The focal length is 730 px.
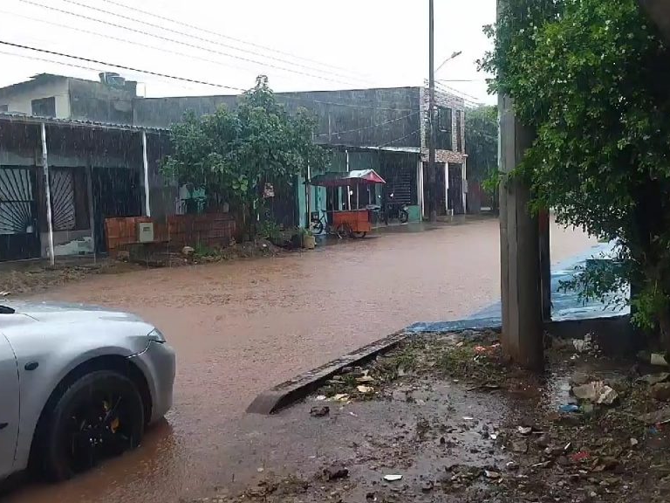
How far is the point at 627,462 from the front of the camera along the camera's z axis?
167 inches

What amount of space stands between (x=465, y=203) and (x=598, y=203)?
37.5 meters

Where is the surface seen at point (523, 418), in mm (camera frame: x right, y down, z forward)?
(1330, 1176, 5127)

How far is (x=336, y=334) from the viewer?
29.1 feet

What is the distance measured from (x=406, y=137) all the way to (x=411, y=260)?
21.2 metres

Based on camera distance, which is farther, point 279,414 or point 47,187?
point 47,187

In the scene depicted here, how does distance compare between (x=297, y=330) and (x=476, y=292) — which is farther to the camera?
(x=476, y=292)

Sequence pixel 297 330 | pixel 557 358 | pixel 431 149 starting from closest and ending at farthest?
pixel 557 358 → pixel 297 330 → pixel 431 149

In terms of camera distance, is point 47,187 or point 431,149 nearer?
point 47,187

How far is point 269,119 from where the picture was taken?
65.0 ft

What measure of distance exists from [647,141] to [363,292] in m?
7.99

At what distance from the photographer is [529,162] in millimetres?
5614

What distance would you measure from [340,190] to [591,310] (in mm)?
23346

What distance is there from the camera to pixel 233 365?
24.0ft

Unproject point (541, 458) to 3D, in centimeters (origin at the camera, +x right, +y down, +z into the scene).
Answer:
(124, 124, 436)

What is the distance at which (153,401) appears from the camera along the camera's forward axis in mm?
4859

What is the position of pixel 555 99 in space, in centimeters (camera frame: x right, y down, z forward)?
(152, -105, 501)

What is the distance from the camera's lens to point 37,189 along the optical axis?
729 inches

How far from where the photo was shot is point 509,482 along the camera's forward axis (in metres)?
4.04

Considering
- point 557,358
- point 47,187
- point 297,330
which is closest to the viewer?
point 557,358

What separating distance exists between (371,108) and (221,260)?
22218 millimetres

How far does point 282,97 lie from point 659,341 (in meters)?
34.2

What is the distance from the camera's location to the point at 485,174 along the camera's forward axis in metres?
6.19
